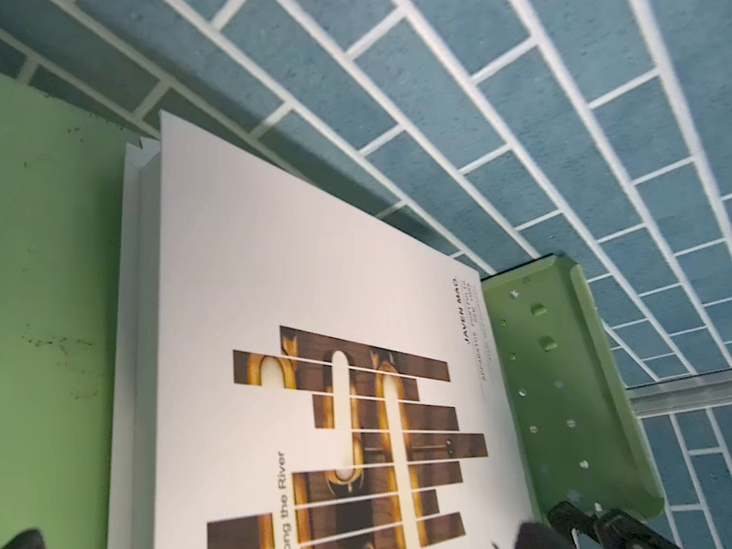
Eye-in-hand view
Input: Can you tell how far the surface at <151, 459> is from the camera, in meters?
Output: 0.133 m
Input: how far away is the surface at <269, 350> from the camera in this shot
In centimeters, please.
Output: 18.0 cm
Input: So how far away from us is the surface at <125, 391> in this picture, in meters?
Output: 0.153 m
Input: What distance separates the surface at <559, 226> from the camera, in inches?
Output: 16.9 in
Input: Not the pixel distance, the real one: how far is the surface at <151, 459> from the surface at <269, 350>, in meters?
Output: 0.058 m
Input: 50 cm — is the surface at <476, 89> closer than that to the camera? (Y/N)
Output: Y
